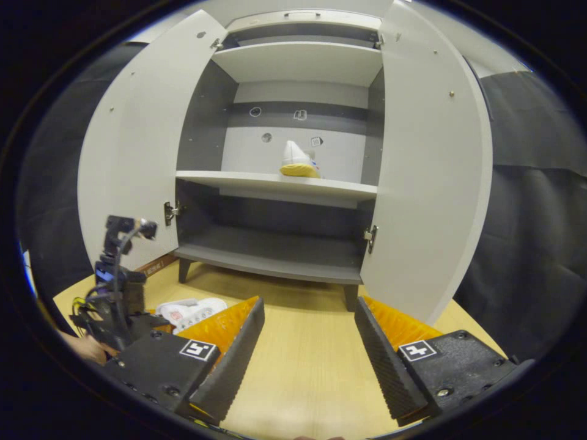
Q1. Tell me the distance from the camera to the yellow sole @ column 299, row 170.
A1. Around 353 mm.

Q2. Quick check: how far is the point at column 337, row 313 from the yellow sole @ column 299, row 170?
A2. Around 370 mm.

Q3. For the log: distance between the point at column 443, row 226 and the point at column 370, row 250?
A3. Around 204 mm.

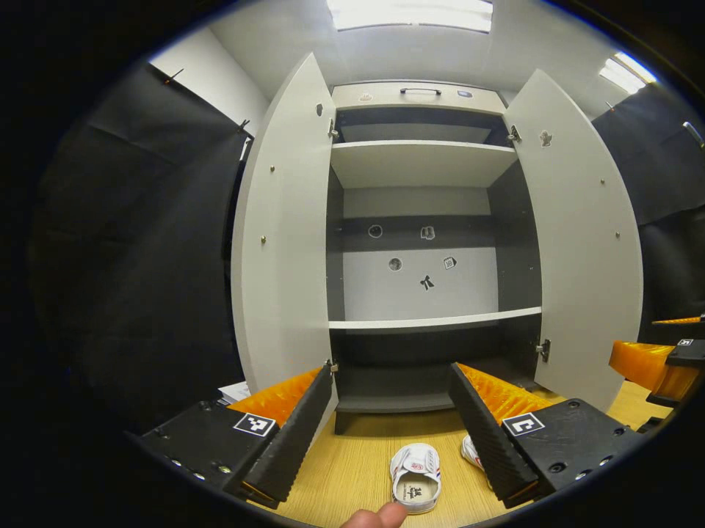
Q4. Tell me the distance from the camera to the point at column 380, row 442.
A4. Around 365 mm.

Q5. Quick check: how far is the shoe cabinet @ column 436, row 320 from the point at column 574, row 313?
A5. Around 250 mm.

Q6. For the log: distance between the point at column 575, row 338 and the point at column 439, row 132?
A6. Around 677 mm.

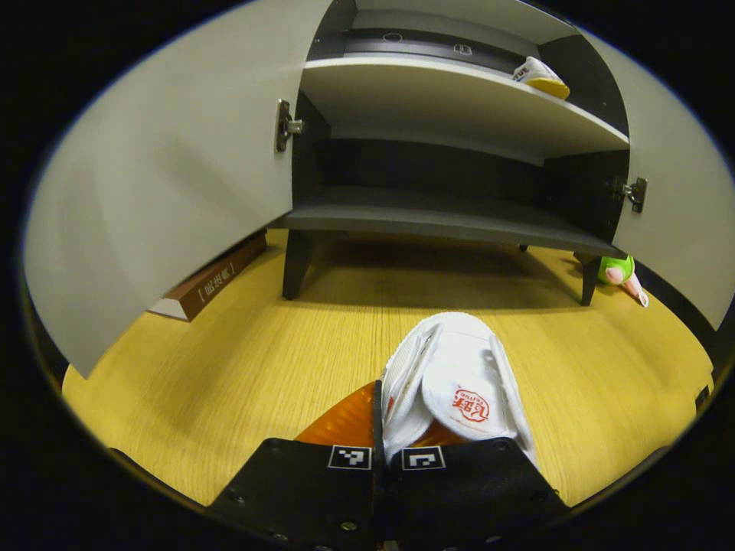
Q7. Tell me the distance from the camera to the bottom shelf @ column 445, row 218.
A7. Around 237 mm.

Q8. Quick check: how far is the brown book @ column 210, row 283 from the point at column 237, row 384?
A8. Around 170 mm.

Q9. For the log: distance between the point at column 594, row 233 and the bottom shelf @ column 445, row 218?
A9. Around 270 mm.

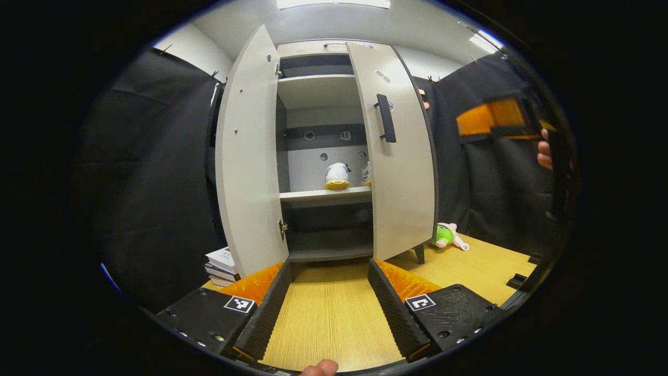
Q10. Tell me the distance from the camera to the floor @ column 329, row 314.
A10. Around 301 mm.

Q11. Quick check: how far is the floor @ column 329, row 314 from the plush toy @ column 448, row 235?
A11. Around 516 mm.

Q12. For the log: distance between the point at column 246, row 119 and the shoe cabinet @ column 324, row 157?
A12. Around 456 mm.

